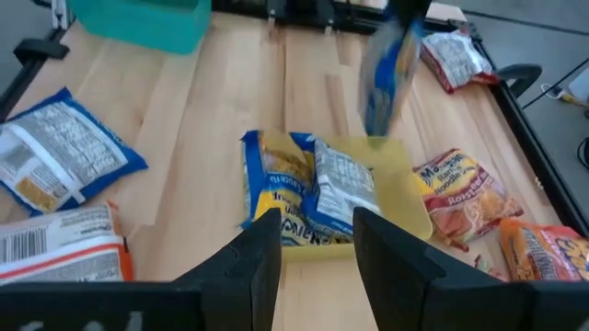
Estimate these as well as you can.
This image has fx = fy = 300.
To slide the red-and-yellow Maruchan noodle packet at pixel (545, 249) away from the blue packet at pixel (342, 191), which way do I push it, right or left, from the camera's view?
right
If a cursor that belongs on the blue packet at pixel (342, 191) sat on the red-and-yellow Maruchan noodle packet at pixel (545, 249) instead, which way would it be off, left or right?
right
